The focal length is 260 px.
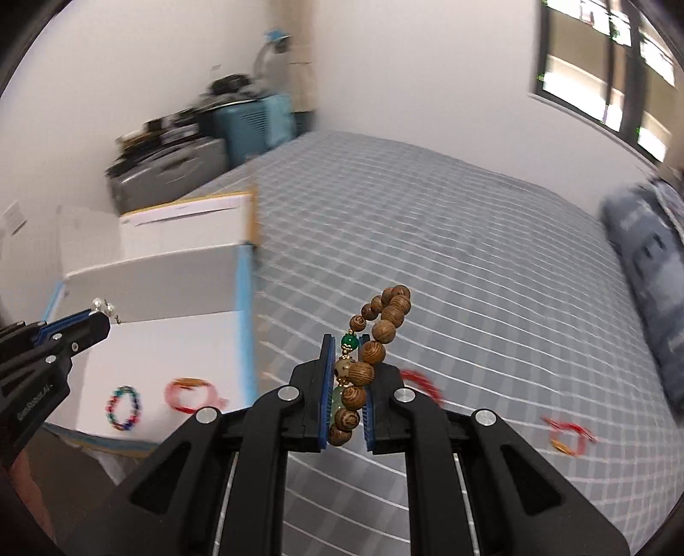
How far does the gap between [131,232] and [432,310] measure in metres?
0.64

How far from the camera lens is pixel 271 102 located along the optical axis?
35.89 inches

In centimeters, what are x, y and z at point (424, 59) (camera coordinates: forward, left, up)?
(74.9, -30.3, 87.8)

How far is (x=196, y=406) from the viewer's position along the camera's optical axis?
25.6 centimetres

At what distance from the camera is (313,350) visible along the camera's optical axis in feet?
1.11

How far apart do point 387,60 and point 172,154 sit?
0.92 m

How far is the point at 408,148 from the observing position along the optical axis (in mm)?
975

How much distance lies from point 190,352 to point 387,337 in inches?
12.80

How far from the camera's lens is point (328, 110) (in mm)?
1077

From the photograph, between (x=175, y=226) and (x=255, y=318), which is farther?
(x=175, y=226)

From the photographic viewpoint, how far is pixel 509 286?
1.590 feet

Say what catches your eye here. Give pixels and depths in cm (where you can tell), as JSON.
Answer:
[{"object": "multicoloured bead bracelet", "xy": [124, 407]}, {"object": "red cord bracelet", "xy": [569, 434]}, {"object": "brown wooden bead bracelet", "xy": [372, 355]}, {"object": "box", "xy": [171, 342], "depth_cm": 31.4}]

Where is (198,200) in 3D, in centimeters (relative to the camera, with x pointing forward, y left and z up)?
(47.6, 31.9, 16.5)

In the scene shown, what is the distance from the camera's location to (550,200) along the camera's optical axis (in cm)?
76.1

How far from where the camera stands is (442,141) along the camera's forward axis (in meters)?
0.93

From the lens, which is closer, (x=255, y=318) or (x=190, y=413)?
(x=190, y=413)

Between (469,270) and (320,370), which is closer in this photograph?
(320,370)

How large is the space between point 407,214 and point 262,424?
0.67 metres
